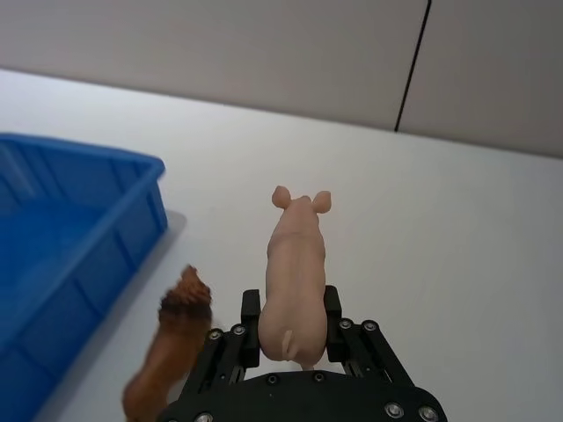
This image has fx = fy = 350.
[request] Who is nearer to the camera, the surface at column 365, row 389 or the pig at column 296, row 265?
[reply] the surface at column 365, row 389
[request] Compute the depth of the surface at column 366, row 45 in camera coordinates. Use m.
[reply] ~0.419 m
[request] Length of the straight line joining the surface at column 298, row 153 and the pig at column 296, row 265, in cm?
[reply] ~29.0 cm
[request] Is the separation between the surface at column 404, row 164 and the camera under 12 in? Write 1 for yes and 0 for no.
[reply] 0
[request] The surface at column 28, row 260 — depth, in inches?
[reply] ~11.9 in
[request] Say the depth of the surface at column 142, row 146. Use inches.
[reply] ~17.5 in
